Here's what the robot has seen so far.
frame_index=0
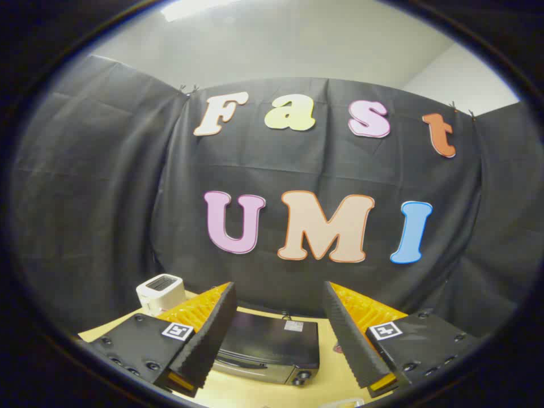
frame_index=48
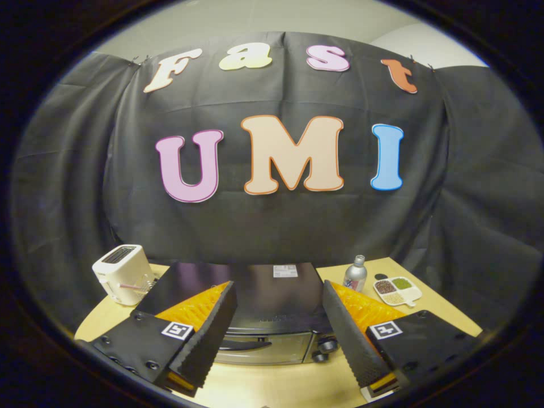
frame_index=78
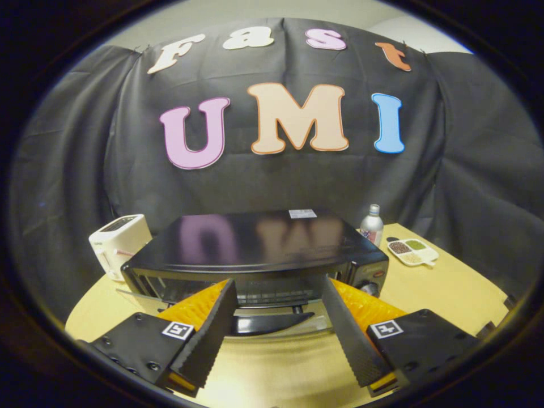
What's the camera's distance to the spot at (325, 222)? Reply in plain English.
About 282 mm from the camera.
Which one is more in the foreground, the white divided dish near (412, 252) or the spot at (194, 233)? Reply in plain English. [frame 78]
Should be the spot at (194, 233).
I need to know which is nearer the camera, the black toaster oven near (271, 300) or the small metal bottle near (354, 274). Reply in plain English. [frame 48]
That's the black toaster oven.
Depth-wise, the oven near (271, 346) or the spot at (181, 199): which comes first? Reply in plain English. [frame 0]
The oven near (271, 346) is closer to the camera.
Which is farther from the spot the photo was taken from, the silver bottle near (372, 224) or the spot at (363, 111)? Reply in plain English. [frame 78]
The spot at (363, 111) is the more distant one.
